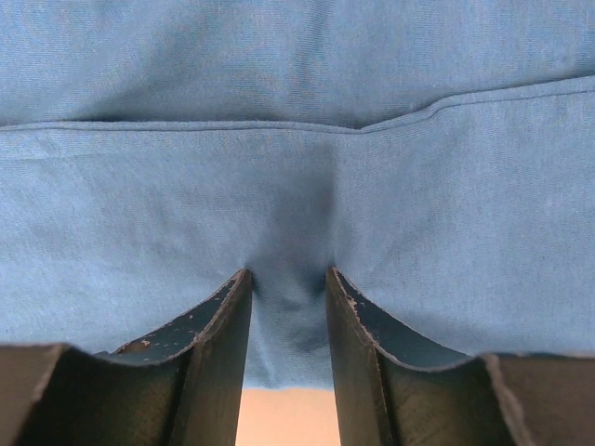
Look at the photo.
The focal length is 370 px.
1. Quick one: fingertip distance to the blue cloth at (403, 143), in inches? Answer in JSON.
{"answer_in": 2.7}
